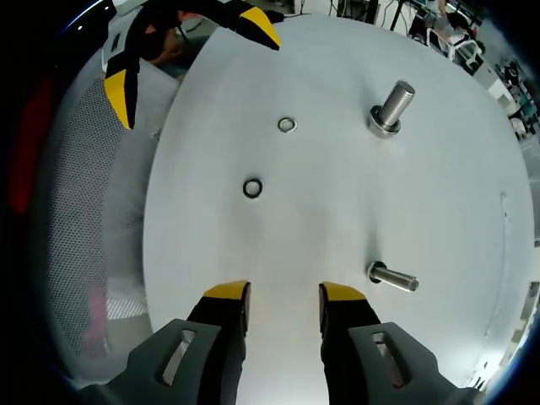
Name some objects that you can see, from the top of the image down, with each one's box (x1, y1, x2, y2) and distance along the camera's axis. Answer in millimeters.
silver metal bolt: [369, 80, 415, 138]; 138 mm
silver metal washer: [278, 117, 298, 133]; 167 mm
silver metal bolt: [367, 262, 419, 292]; 122 mm

